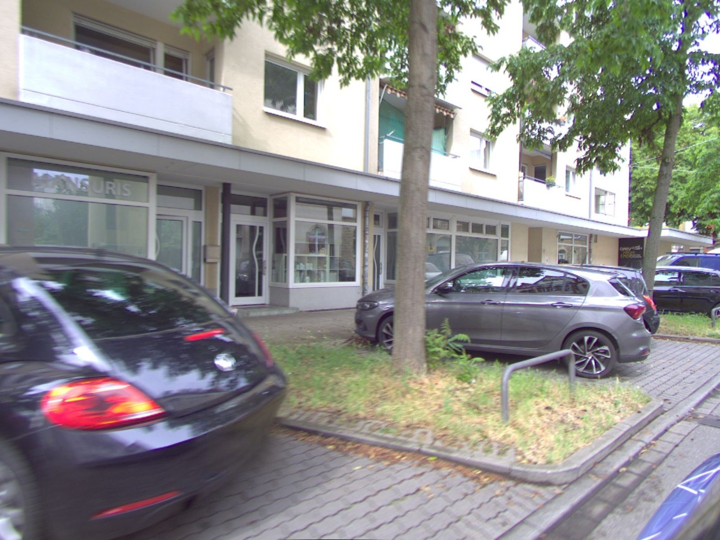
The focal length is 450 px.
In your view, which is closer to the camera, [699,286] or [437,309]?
[437,309]

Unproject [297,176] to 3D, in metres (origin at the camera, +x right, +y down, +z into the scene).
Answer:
(-1.32, -1.89, 9.27)

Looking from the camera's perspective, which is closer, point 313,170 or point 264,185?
point 313,170

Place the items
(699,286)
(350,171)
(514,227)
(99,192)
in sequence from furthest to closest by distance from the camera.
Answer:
1. (514,227)
2. (699,286)
3. (350,171)
4. (99,192)

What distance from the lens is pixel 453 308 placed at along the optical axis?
671 cm

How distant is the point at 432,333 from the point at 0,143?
733 cm

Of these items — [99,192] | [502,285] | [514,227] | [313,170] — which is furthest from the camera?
[514,227]

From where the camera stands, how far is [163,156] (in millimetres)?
7568

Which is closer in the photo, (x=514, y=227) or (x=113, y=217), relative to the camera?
(x=113, y=217)

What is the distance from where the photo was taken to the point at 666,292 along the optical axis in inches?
496

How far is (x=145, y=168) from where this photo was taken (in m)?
8.56

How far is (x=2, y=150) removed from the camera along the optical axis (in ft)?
22.8

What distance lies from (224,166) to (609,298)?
263 inches

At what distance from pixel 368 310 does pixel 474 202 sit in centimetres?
808

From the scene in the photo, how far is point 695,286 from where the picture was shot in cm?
1240

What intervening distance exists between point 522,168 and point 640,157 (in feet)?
83.8

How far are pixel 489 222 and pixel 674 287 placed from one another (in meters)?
6.43

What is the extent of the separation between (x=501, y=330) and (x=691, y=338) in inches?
223

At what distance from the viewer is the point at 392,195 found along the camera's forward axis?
11.8 meters

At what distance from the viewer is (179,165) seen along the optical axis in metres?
8.28

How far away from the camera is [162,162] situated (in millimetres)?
8002

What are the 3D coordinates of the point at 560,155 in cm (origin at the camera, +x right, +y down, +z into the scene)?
(934, -515, 2148)

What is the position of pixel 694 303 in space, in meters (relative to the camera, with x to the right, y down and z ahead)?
(8.87, 0.86, 12.47)
